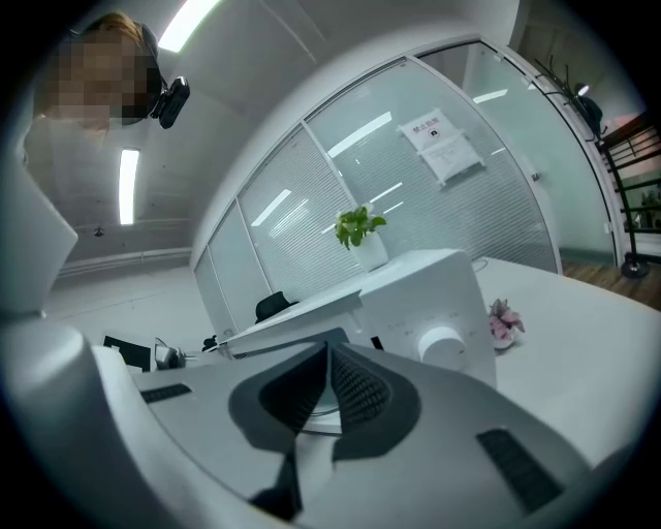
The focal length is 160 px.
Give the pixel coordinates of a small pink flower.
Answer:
(505, 321)

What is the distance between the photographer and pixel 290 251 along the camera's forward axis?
128.3 centimetres

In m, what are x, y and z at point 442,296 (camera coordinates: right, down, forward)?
(0.085, 0.024, 0.106)

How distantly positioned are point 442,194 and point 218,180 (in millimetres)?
2524

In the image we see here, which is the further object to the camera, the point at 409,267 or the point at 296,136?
the point at 296,136

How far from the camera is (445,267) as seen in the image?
0.104 m

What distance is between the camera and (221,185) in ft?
5.444

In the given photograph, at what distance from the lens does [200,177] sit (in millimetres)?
1935

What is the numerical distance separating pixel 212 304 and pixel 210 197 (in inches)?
67.86

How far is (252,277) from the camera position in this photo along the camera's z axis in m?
1.564

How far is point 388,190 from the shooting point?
89.9cm

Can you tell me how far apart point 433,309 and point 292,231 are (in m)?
1.252

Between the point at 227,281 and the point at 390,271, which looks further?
the point at 227,281

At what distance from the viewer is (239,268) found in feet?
5.461

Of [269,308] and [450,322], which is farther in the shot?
[269,308]

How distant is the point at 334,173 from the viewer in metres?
1.032

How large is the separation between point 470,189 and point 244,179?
200.1 cm

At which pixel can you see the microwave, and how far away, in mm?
(434, 290), 108 mm

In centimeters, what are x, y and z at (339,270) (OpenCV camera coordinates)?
(4.1, 3.9, 111.4)
